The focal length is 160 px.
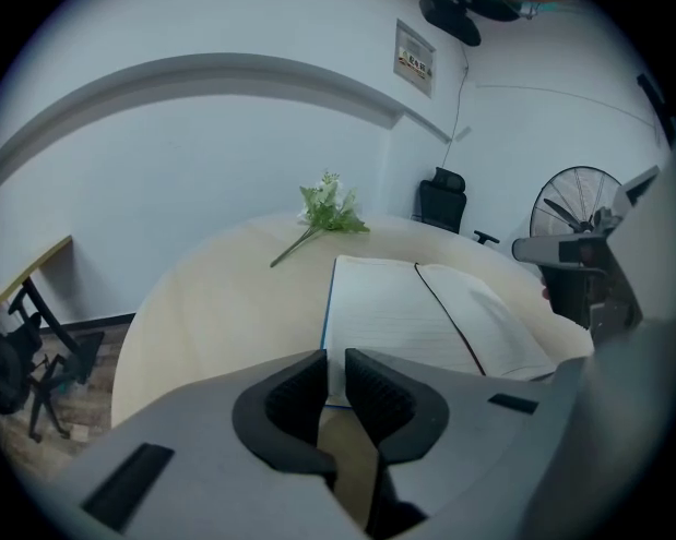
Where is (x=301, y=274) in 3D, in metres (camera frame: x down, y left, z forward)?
(0.006, 0.049, 0.222)

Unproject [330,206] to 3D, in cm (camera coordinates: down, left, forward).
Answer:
(-15.5, 1.8, 38.7)

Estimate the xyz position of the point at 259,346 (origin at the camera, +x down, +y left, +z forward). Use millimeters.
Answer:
(64, 65, 122)

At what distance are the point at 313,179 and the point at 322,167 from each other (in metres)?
0.098

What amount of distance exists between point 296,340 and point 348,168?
1.191m

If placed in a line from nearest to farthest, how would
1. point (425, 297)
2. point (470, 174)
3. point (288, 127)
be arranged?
1. point (425, 297)
2. point (288, 127)
3. point (470, 174)

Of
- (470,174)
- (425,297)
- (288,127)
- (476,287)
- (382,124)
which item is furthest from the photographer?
(470,174)

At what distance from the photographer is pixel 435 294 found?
202 millimetres

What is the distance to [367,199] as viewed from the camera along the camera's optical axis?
123.9 cm

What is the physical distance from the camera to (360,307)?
168mm

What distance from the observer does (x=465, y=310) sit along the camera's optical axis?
17.7cm

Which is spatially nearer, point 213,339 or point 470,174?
point 213,339

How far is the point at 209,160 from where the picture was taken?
0.625m

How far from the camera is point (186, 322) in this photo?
0.125 m

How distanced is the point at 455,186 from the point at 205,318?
1822 millimetres

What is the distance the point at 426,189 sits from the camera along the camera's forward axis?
1.242 metres

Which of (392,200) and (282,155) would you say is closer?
(282,155)

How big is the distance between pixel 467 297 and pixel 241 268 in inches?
13.04

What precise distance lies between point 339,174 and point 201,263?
41.67 inches

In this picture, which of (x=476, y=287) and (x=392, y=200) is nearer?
(x=476, y=287)

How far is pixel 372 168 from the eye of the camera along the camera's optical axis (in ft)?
3.683

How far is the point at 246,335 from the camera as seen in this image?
129 millimetres

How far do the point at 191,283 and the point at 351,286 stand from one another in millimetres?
211
